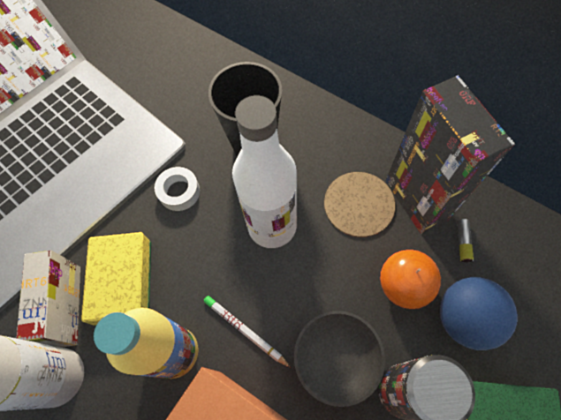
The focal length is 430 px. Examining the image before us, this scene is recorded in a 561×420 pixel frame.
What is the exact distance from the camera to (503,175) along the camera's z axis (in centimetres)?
80.9

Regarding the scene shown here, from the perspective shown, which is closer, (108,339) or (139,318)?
(108,339)

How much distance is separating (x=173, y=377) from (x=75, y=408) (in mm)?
109

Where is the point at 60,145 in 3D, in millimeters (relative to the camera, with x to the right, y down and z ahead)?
(-288, -85, 571)

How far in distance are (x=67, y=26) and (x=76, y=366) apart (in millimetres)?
511

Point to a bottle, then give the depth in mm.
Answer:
(264,175), 368 mm

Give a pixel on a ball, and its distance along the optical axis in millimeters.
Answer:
(478, 313), 409 millimeters

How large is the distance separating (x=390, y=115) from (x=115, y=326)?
705 mm

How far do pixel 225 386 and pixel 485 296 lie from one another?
261 mm

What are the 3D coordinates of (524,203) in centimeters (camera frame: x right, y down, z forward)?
(30.7, -0.8, 52.9)

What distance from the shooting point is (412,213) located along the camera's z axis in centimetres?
51.4

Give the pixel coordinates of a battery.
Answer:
(465, 241)

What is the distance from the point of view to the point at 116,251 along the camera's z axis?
0.488 meters

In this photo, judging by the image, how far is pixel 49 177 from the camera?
0.552 metres

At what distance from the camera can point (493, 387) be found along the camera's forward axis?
0.411m

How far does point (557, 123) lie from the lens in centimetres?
64.5

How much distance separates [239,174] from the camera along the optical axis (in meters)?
0.382

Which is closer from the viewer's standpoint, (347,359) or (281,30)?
(347,359)

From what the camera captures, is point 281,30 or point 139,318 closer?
point 139,318

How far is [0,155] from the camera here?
56.7cm
